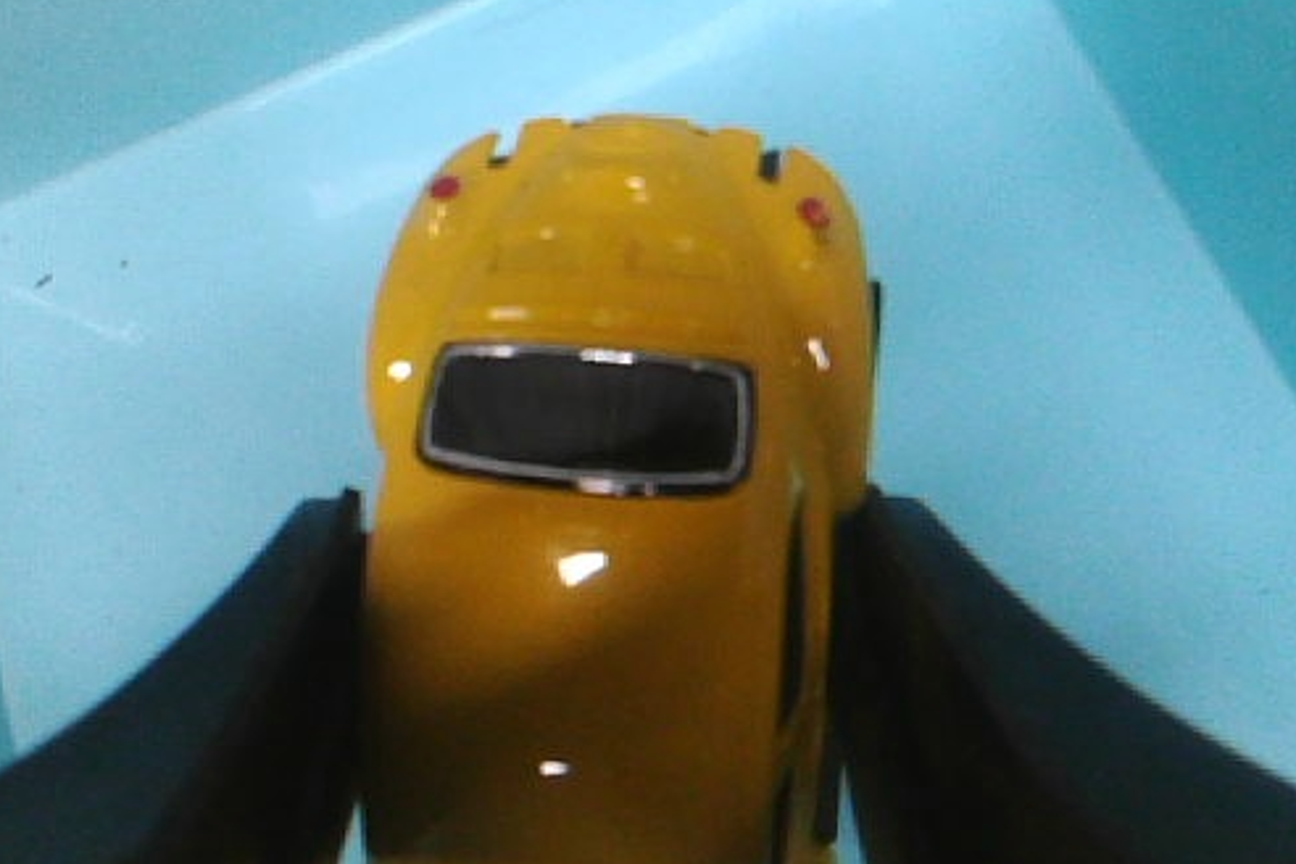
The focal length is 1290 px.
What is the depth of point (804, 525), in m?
0.112
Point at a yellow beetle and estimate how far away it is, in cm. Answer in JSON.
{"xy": [622, 338], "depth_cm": 10.8}
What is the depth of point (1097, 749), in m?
0.076
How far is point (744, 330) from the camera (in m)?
0.110
